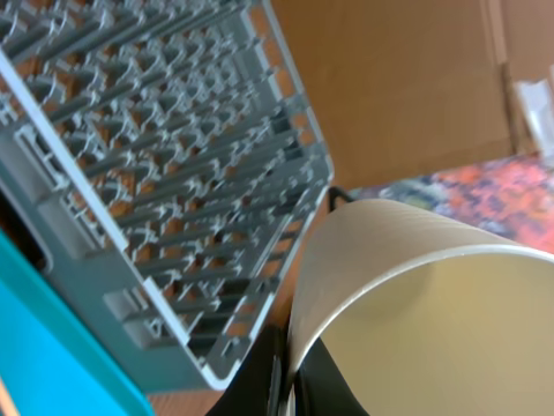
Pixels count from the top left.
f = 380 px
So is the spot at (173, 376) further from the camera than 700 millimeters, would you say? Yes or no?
No
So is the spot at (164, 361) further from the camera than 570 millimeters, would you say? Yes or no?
No
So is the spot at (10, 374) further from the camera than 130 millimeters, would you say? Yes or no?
Yes
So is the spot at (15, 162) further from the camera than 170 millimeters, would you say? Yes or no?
Yes
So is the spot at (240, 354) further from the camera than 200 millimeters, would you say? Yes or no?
Yes
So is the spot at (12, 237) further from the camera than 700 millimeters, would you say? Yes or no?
No
